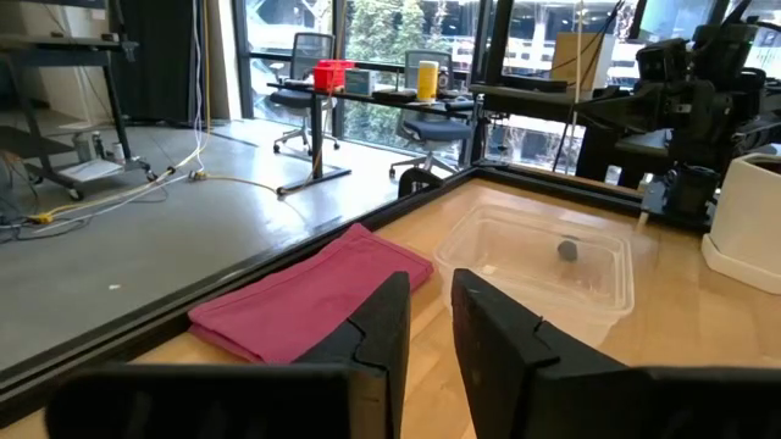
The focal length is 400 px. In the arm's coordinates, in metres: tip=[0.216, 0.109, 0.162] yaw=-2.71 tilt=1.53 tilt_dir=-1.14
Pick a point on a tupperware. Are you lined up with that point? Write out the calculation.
Tupperware: pixel (536, 264)
Going straight down, the gripper lands: below the image
Gap right in the image ≈ 0.170 m
Gap up in the image ≈ 0.317 m
Image right, in the arm's axes = (cos(yaw), sin(yaw)) = (cos(-2.71), sin(-2.71)) = (-0.908, -0.418)
Image up, in the arm's axes = (-sin(yaw), cos(yaw)) = (0.418, -0.908)
Move = gap right * image right + gap up * image up = 0.170 * (-0.908, -0.418) + 0.317 * (0.418, -0.908) = (-0.022, -0.359) m
New position = tip + move = (0.216, 0.109) + (-0.022, -0.359) = (0.194, -0.250) m
Length of the move = sqrt((-0.022)^2 + (-0.359)^2) = 0.360 m
Lined up (within 0.02 m)? 0.360 >= 0.02, so no
